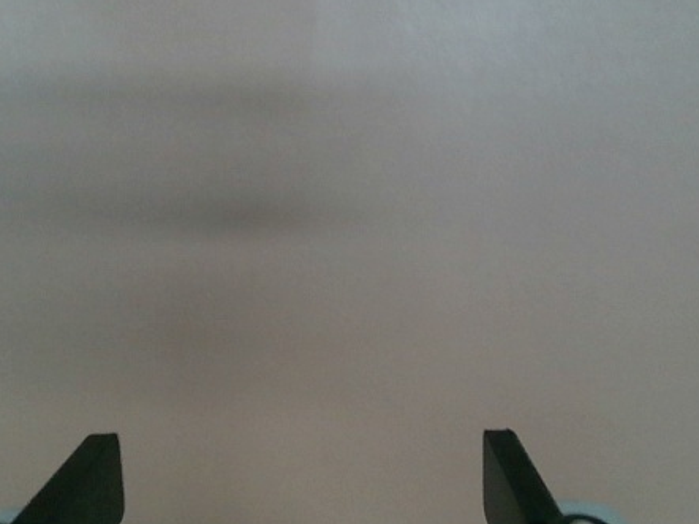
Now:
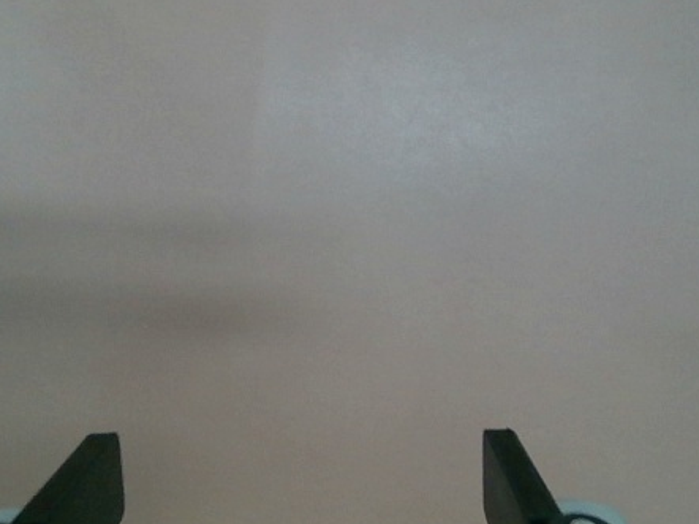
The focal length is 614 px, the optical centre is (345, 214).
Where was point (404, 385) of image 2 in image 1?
[472, 350]
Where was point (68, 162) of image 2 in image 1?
[120, 135]
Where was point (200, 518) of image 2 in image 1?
[273, 472]
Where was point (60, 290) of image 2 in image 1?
[125, 263]
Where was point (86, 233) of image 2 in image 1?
[144, 207]
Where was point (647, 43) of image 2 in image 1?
out of view
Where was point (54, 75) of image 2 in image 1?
[97, 44]
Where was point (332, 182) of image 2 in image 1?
[395, 146]
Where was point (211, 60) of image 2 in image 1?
[259, 19]
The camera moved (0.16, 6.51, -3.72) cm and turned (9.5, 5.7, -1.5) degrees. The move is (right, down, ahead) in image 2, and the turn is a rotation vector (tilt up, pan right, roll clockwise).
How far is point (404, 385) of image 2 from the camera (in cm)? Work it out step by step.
In image 1: (472, 350)
Lens distortion: small
Without the rotation = (472, 350) rotated by (-9.5, -5.7, 1.5) degrees = (409, 462)
Shift in y = 462 - 385 = 77 px
Pixels from centre = 462 - 214 = 248 px
Depth = (focal length * move down - pixels from centre * move ahead) / shift = (614 * 6.51 - 248 * (-3.72)) / 77 = (3997.14 - (-922.56)) / 77 = 4919.7 / 77 = 63.9 cm
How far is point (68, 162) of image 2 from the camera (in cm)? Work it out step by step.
In image 1: (120, 135)
Lens distortion: small
Without the rotation = (120, 135) rotated by (-9.5, -5.7, 1.5) degrees = (51, 229)
Shift in y = 229 - 162 = 67 px
Pixels from centre = 229 - 214 = 15 px
Depth = (focal length * move down - pixels from centre * move ahead) / shift = (614 * 6.51 - 15 * (-3.72)) / 67 = (3997.14 - (-55.8)) / 67 = 4052.94 / 67 = 60.5 cm
